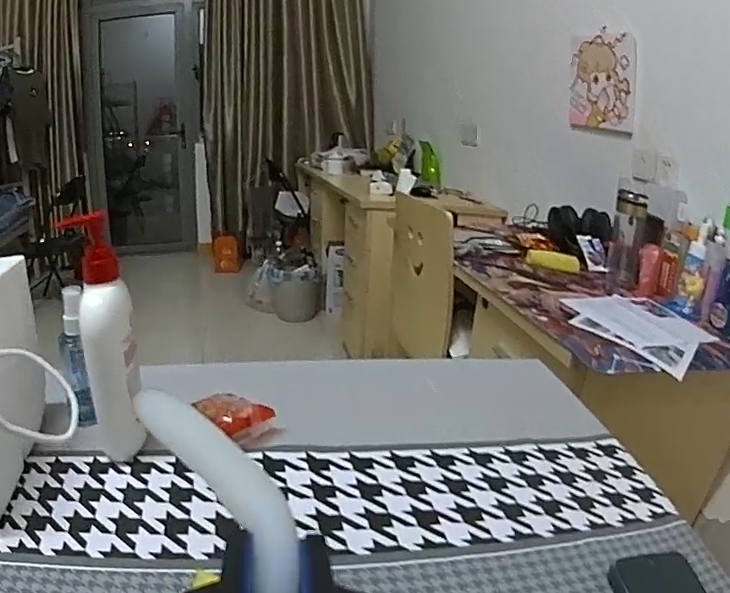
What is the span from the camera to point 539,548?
32.9 cm

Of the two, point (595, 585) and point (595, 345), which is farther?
point (595, 345)

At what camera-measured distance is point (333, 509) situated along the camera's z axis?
351 mm

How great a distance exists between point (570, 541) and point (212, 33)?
384.6 centimetres

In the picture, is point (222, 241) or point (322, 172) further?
point (222, 241)

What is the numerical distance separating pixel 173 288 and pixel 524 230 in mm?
2302

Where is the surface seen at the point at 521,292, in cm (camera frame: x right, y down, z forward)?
(28.6, -1.7, 92.4)

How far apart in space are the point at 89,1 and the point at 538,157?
343.6 cm

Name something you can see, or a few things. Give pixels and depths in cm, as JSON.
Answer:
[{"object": "orange packet", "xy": [235, 416], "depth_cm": 40.8}, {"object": "bent white foam tube", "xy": [223, 464], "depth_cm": 12.3}]

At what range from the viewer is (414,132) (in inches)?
116.24

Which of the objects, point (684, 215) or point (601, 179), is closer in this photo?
point (684, 215)

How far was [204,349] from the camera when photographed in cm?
230.3

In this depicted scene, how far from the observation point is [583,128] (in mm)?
1471

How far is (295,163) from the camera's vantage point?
12.108 feet

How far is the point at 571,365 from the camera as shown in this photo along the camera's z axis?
27.32 inches

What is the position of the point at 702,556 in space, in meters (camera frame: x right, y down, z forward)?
(0.291, 0.185, 0.322)

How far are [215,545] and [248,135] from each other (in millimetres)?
3617

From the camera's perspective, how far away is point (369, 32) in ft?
11.772
